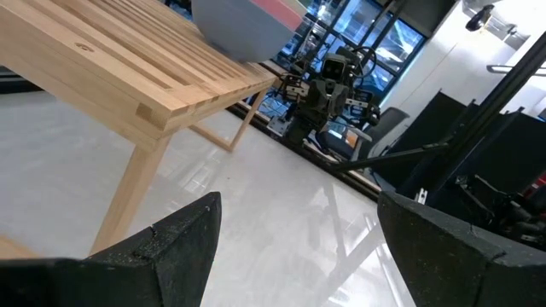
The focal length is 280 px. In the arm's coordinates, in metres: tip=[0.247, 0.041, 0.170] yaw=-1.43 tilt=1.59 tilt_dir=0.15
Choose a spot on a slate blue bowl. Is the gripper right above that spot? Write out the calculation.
Slate blue bowl: at (240, 26)
Where the gripper would land: below the picture
Error right in the picture ≈ -0.097 m
Error up in the picture ≈ 0.279 m
Picture right, in the arm's axes = (cos(yaw), sin(yaw)) = (cos(-1.43), sin(-1.43)) = (0.140, -0.990)
Picture up, in the arm's axes = (-sin(yaw), cos(yaw)) = (0.990, 0.140)
Move = error right × picture right + error up × picture up = -0.097 × (0.140, -0.990) + 0.279 × (0.990, 0.140) = (0.263, 0.135) m
Goal = tip + move = (0.247, 0.041) + (0.263, 0.135) = (0.510, 0.176) m
Distance to move = √(0.263² + 0.135²) = 0.296 m
Lined up (within 0.02 m)? 0.296 ≥ 0.02, so no
